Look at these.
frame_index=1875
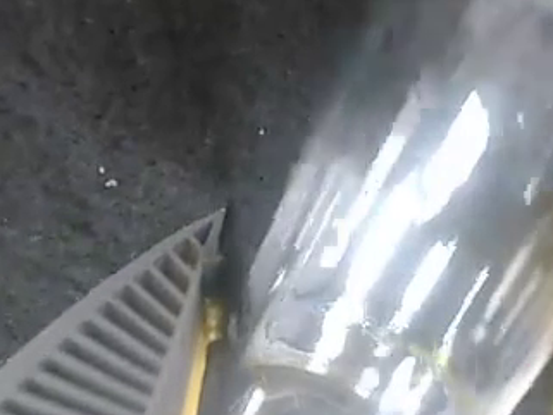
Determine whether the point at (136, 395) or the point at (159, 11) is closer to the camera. It looks like the point at (136, 395) is nearer.
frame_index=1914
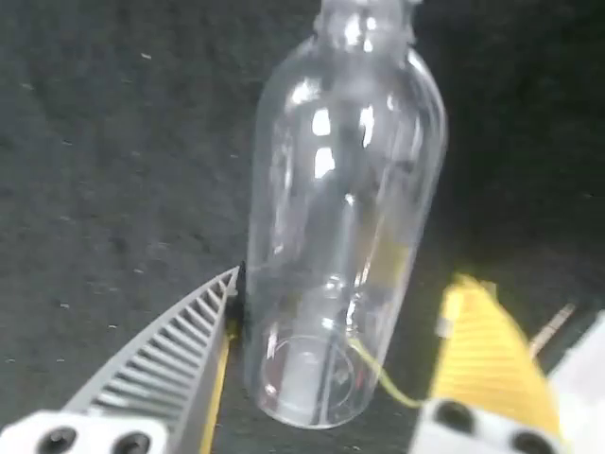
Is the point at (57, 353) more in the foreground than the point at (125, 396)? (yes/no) no
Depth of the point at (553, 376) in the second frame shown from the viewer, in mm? Depth: 136 millimetres.
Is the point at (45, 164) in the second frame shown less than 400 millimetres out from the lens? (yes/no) yes
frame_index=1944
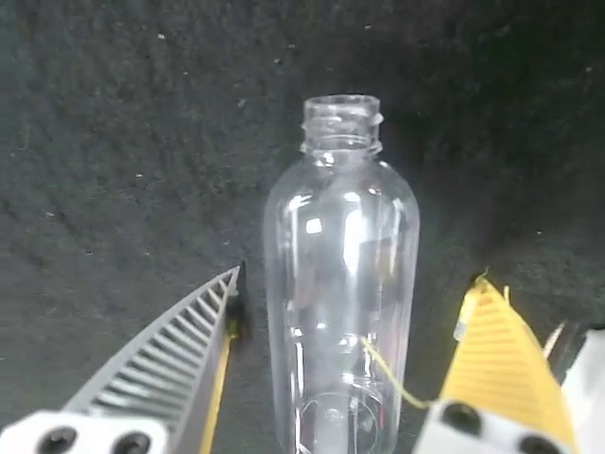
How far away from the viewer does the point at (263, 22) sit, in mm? The camera is 131 millimetres from the point at (263, 22).
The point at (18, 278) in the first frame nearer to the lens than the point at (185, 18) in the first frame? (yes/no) no
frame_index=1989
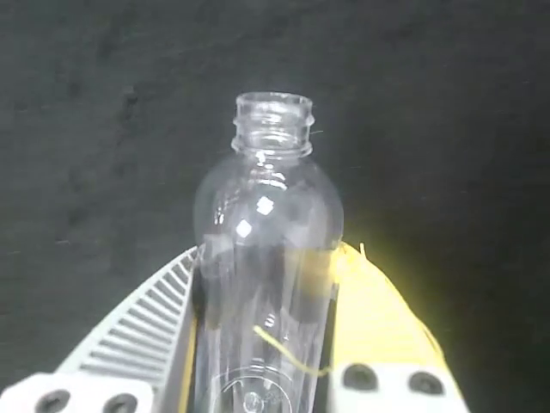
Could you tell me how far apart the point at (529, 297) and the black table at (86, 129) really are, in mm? Around 207 millimetres.
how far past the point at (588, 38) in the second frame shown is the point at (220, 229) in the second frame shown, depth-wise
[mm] About 48 millimetres further away.
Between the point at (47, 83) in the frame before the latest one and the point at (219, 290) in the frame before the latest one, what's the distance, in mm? Somewhere around 107 millimetres.
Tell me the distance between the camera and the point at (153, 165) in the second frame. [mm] It's 150 millimetres away.
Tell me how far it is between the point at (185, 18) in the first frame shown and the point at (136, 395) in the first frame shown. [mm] I get 61 millimetres.
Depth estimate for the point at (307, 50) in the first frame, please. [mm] The depth is 126 millimetres.
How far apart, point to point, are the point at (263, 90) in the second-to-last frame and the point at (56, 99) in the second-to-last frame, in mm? It's about 82 millimetres.
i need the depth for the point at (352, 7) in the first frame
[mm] I'd estimate 120 millimetres.
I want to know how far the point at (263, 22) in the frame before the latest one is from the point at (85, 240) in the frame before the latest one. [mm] Approximately 115 millimetres.
